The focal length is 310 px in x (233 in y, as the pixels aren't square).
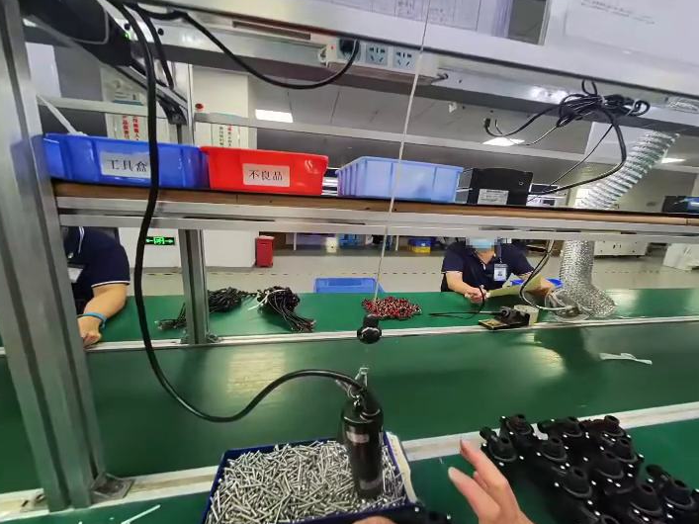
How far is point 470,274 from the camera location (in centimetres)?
156.9

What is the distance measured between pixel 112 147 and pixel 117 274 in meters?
1.08

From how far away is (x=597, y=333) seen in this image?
0.99 m

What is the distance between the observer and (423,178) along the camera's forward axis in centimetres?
37.1

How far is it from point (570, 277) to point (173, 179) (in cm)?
102.6

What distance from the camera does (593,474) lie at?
0.39m

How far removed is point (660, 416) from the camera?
57.2 cm

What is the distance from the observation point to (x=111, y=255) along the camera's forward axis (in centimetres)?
120.4

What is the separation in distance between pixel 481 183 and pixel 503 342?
2.171 feet

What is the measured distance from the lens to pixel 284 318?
3.299 feet

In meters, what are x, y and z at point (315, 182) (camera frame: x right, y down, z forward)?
(-0.039, -0.125, 0.371)

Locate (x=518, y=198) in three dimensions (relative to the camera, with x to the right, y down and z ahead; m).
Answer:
(0.350, -0.172, 0.598)

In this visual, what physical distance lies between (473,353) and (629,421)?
0.37 metres

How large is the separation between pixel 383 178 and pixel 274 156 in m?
0.13

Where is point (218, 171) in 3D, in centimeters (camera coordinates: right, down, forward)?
(-14.3, -13.3, 35.9)

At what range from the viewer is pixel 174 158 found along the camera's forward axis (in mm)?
351

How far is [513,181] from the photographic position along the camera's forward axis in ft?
1.90

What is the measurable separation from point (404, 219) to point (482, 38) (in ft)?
0.87
